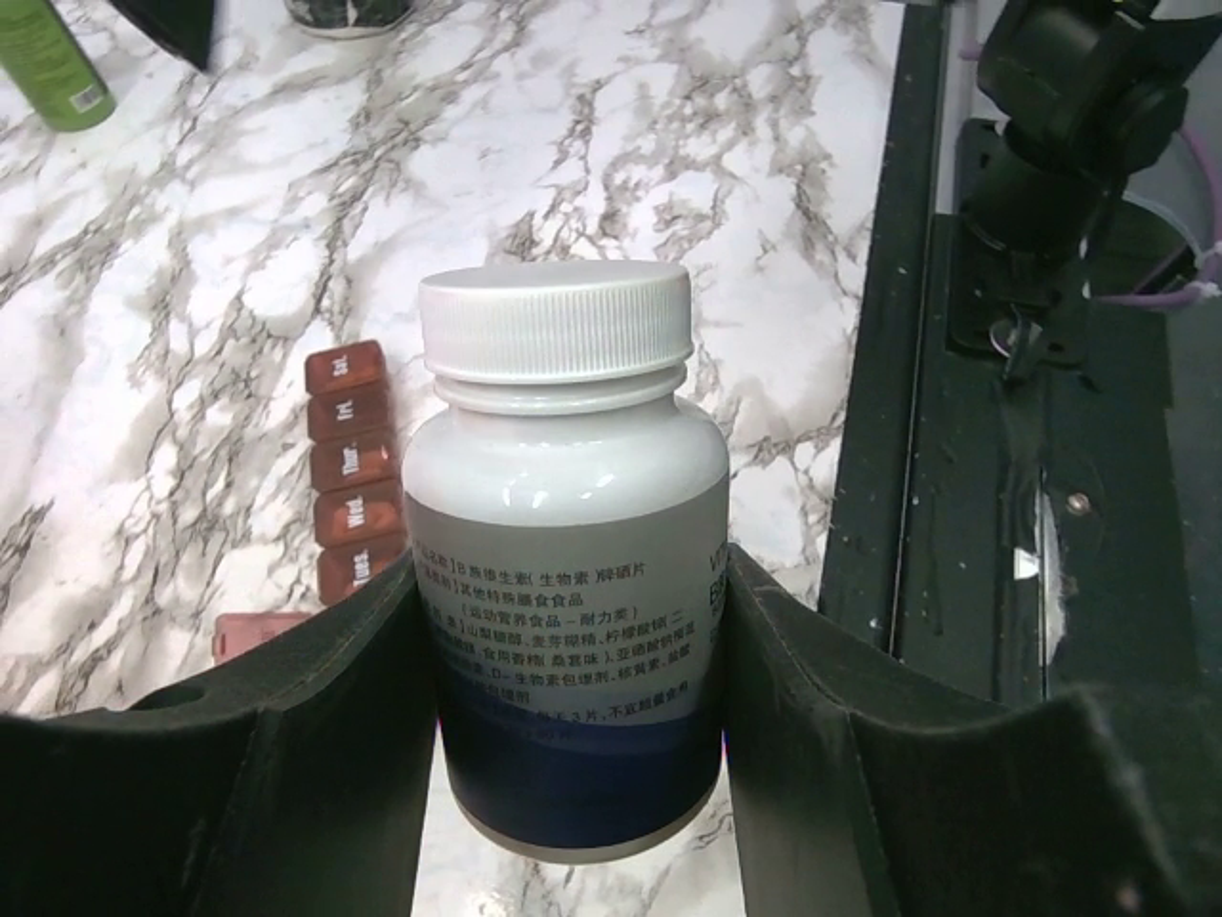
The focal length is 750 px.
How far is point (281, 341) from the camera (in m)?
0.422
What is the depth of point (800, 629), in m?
0.098
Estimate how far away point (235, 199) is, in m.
0.483
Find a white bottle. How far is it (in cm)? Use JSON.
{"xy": [566, 486], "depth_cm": 9.5}
